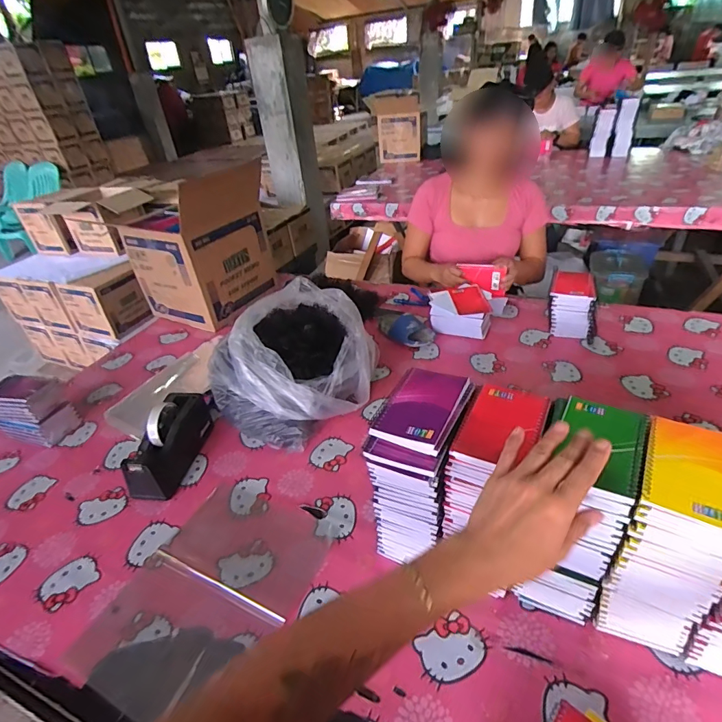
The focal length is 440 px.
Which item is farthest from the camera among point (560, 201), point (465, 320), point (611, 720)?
point (560, 201)

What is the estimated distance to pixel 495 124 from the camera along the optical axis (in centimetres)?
121.4

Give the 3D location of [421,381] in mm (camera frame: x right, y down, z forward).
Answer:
(80, 28, 580)

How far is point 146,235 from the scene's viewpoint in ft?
3.978

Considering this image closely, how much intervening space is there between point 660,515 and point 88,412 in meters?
1.126

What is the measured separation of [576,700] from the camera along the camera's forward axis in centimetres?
50.2

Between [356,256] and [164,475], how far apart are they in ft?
7.347

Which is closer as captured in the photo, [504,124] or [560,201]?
[504,124]

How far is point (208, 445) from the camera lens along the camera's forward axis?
3.012 feet

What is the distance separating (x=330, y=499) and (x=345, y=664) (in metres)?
0.438

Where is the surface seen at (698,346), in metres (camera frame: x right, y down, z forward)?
(0.793, -0.035, 1.025)

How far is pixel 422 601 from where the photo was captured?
0.351 meters

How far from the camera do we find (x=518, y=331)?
115.2cm

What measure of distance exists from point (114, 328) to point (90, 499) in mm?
1939

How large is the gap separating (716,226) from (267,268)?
188.9 centimetres

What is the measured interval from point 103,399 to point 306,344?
592 millimetres

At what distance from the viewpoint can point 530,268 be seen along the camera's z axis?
1.400m

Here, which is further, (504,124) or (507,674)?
(504,124)

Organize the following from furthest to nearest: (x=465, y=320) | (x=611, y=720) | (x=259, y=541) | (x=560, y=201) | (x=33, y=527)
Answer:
(x=560, y=201) > (x=465, y=320) > (x=33, y=527) > (x=259, y=541) > (x=611, y=720)

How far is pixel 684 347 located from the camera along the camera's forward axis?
101.8cm

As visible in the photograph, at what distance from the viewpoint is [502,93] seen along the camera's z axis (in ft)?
3.821

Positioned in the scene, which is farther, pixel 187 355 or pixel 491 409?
pixel 187 355

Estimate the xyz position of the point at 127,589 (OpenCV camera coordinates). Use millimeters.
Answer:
(-356, 350, 666)
